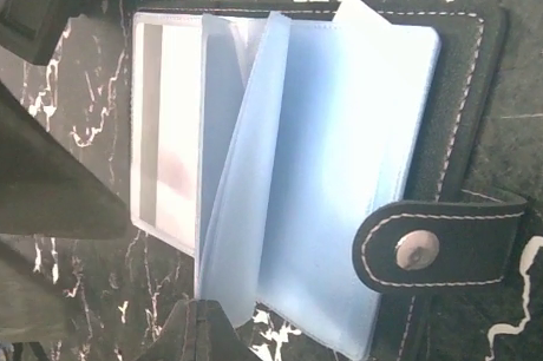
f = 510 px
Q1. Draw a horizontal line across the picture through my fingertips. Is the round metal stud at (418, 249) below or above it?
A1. In the picture, the round metal stud at (418, 249) is above the fingertips.

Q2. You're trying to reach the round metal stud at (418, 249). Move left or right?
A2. Looks like right.

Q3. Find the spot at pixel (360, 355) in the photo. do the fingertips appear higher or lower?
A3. In the photo, the fingertips appear higher than the spot at pixel (360, 355).

